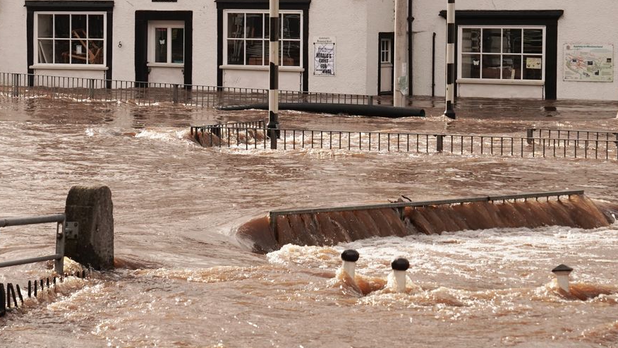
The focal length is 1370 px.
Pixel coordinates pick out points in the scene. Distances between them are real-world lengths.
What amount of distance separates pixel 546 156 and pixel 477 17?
14.2m

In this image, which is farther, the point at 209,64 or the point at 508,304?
the point at 209,64

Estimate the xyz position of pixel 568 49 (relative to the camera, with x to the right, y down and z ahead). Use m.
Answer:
(6.61, -3.16, 34.83)

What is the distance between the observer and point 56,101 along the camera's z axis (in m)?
32.4

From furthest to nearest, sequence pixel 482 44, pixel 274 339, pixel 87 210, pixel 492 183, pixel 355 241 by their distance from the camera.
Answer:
pixel 482 44 → pixel 492 183 → pixel 355 241 → pixel 87 210 → pixel 274 339

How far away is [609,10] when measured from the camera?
34.3 metres

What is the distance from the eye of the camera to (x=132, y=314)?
10528mm

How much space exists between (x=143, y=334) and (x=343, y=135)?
1483 centimetres

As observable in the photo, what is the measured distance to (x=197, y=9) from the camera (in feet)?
123

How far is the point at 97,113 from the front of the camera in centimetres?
2889

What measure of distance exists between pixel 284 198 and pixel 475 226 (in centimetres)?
242

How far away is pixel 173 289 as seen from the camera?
37.8 feet

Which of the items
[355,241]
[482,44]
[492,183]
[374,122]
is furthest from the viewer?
[482,44]

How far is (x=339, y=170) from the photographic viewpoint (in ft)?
64.2

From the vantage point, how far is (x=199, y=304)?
36.1 feet

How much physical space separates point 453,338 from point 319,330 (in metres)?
1.01

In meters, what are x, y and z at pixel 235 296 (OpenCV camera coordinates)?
(-0.61, 1.02, 11.44)

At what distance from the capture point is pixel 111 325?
1018 centimetres

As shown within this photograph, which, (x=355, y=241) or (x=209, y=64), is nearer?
(x=355, y=241)

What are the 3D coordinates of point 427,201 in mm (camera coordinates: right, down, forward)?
(1367, 316, 15758)

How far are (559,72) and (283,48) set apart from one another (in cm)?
730

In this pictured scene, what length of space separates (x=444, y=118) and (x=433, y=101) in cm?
648

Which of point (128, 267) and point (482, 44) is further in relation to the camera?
point (482, 44)
